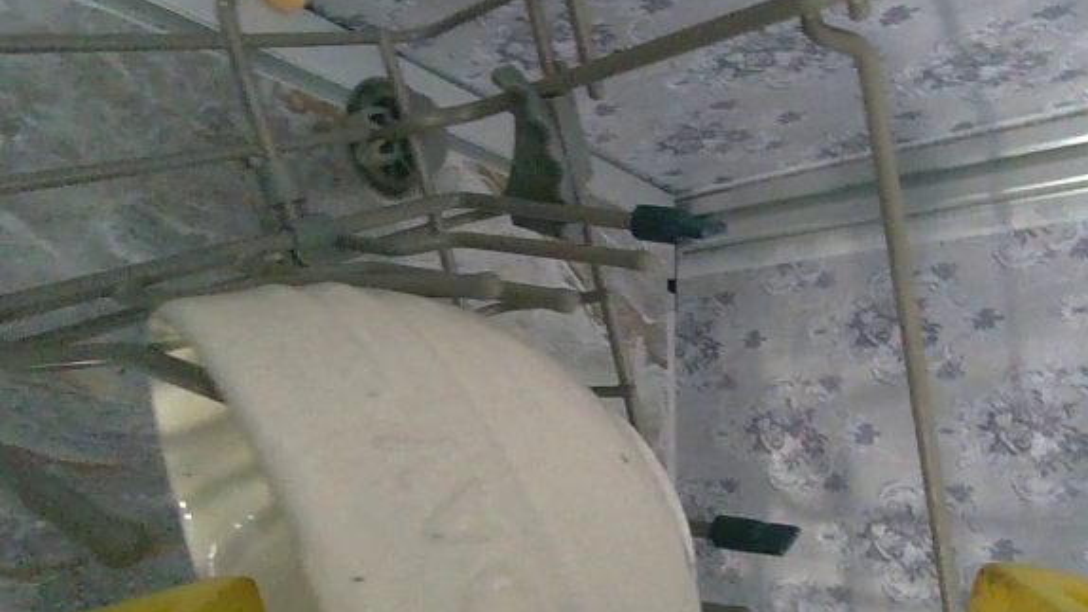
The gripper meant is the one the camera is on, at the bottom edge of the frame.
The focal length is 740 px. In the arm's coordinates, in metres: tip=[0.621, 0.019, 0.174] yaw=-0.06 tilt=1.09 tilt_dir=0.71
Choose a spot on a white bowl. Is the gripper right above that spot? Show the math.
White bowl: at (457, 537)
Where the gripper would land: (617, 606)
Gap right in the image ≈ -0.028 m
Gap up in the image ≈ 0.010 m
Image right, in the arm's axes = (cos(yaw), sin(yaw)) = (cos(-0.06), sin(-0.06)) = (0.998, -0.060)
Image up, in the arm's axes = (-sin(yaw), cos(yaw)) = (0.060, 0.998)
Move = gap right * image right + gap up * image up = -0.028 * (0.998, -0.060) + 0.010 * (0.060, 0.998) = (-0.027, 0.012) m
Goal = tip + move = (0.621, 0.019) + (-0.027, 0.012) = (0.594, 0.031) m
Distance to move = sqrt((-0.027)^2 + 0.012^2) = 0.030 m
Lined up (within 0.02 m)? 0.030 >= 0.02, so no
